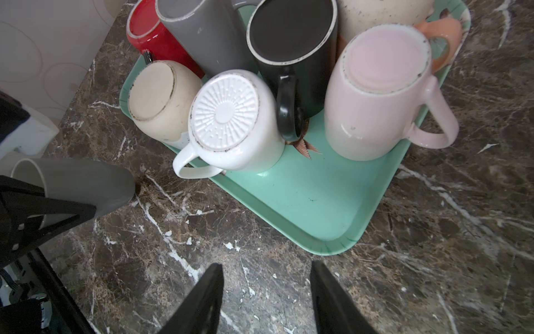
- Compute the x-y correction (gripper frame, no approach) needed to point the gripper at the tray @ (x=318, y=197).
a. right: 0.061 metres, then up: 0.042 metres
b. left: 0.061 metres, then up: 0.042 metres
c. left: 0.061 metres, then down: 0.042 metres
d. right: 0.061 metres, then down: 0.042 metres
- d. right: 0.061 metres, then down: 0.042 metres
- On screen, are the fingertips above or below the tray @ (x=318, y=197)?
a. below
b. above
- a. below
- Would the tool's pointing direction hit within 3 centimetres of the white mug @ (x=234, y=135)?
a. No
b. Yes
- a. No
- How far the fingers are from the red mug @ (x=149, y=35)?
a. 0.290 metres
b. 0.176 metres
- a. 0.290 metres
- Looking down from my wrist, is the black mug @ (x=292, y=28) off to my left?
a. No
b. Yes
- a. No
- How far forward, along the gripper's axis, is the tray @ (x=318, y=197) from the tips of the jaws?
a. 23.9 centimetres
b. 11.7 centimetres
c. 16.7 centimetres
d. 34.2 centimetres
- b. 11.7 centimetres
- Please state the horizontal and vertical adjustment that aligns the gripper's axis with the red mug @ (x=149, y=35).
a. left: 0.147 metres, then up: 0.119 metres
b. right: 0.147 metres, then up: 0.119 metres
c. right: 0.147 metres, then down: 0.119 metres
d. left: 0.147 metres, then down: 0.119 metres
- a. left: 0.147 metres, then up: 0.119 metres
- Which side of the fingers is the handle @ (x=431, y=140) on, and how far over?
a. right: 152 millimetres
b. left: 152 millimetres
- a. right: 152 millimetres
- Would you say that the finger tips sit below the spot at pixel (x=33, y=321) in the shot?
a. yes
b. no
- b. no
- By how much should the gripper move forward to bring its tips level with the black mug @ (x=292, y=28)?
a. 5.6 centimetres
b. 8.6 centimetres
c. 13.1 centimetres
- c. 13.1 centimetres
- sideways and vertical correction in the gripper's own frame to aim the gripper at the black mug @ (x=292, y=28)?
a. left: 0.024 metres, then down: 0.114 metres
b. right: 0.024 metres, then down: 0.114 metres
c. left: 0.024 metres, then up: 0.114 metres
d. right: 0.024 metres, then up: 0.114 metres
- d. right: 0.024 metres, then up: 0.114 metres
